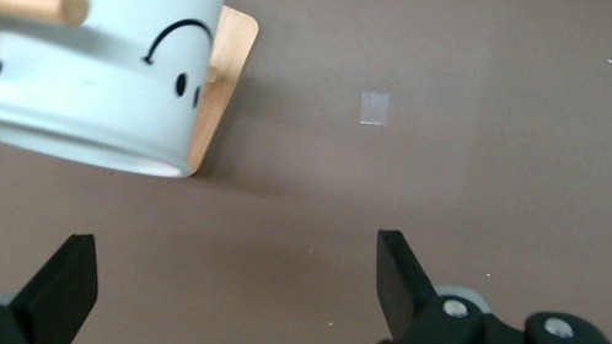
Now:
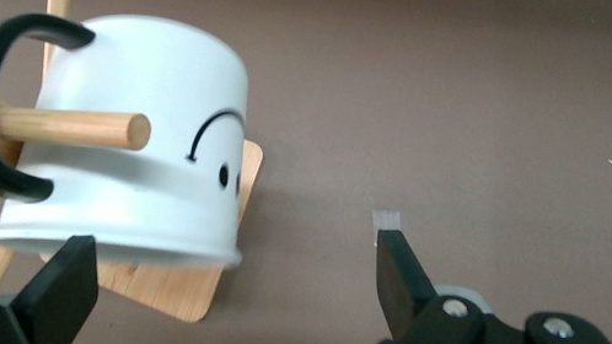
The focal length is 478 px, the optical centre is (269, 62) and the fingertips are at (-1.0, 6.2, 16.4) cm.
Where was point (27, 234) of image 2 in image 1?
out of view
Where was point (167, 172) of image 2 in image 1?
[122, 69]
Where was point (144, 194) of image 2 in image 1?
[95, 87]
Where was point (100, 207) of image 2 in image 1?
[48, 94]
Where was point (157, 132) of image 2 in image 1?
[115, 26]
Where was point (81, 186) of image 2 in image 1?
[30, 70]
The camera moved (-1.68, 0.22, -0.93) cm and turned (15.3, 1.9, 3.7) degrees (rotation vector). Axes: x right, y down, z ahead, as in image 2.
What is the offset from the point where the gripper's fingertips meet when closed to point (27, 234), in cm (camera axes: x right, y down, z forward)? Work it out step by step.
Match in image 1: out of view, so can't triangulate
Estimated depth ≈ 14.6 cm
Right of the camera = (x - centre x) * depth / focal length = (27 - 269) * 14.6 / 478 = -7.4 cm
Down from the camera = (y - centre y) * depth / focal length = (234 - 62) * 14.6 / 478 = 5.3 cm
From the fingertips = (right, down, depth) - fingertips = (-7.4, 5.3, 14.6) - (-1.0, 6.2, 16.4) = (-6.4, -0.9, -1.8) cm
Would closing now pinch that exact spot? no
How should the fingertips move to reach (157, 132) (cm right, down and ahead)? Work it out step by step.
Match in image 1: (115, 26)
Lens distortion: small
With the camera's turn undone = (115, 26) rotated by (-15.3, -1.9, -3.7) degrees = (96, 166)
Parallax in x = 96 - 157 = -61 px
Pixels from centre = 96 - 269 = -173 px
Depth = (focal length * move right - pixels from centre * move ahead) / parallax = (478 * (-1.68) - (-173) * (-0.93)) / (-61) = (-803.04 - 160.89) / (-61) = -963.93 / (-61) = 15.8 cm
Right of the camera = (x - centre x) * depth / focal length = (157 - 269) * 15.8 / 478 = -3.7 cm
Down from the camera = (y - centre y) * depth / focal length = (132 - 62) * 15.8 / 478 = 2.3 cm
From the fingertips = (right, down, depth) - fingertips = (-3.7, 2.3, 15.8) - (-1.0, 6.2, 16.4) = (-2.7, -3.9, -0.6) cm
Would closing now pinch that exact spot? no
